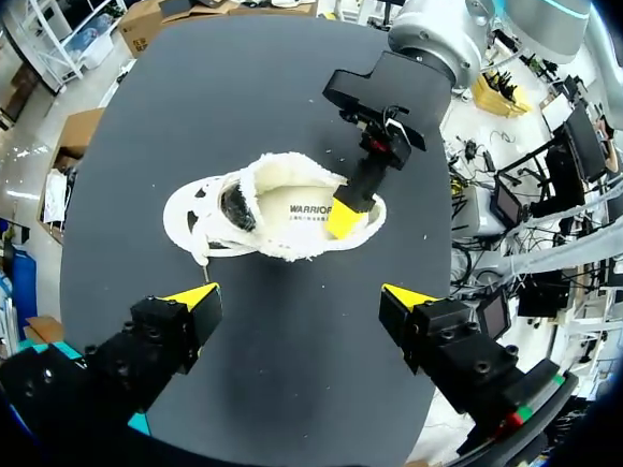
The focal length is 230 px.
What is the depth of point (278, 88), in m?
0.344
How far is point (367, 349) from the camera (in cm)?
25.1
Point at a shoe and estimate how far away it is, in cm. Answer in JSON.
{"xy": [267, 207], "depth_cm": 26.7}
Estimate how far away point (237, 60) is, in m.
0.361
